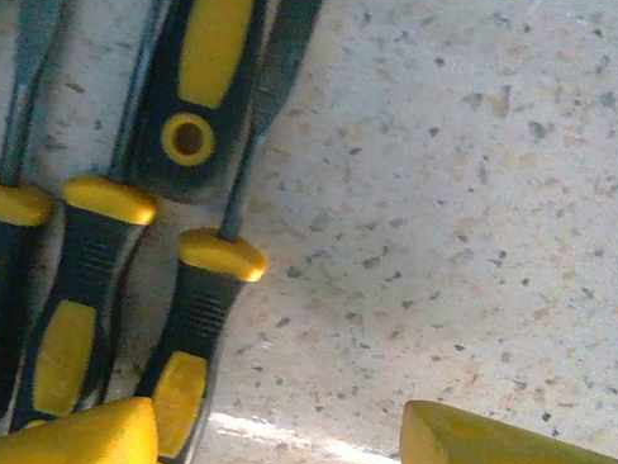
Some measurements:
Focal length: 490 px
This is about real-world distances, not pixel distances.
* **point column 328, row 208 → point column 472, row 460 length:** 5.1 cm
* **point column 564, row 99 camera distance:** 10.0 cm
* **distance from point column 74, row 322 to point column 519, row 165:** 9.1 cm
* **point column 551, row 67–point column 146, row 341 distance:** 9.7 cm
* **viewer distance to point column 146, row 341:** 10.2 cm
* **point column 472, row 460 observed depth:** 6.8 cm
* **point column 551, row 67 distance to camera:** 9.8 cm
